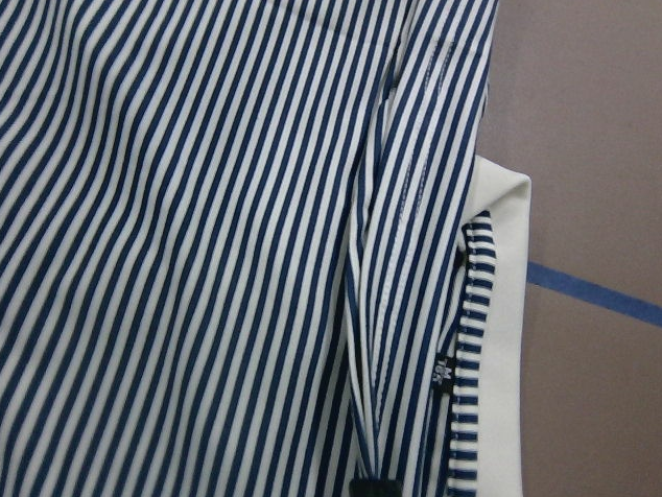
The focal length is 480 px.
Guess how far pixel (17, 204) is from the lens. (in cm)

17.9 centimetres

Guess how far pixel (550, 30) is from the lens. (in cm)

26.2 centimetres

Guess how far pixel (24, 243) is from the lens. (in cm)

17.5 centimetres

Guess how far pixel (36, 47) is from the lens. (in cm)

19.9 centimetres

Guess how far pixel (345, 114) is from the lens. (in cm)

21.2 centimetres

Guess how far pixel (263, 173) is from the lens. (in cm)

19.9 centimetres

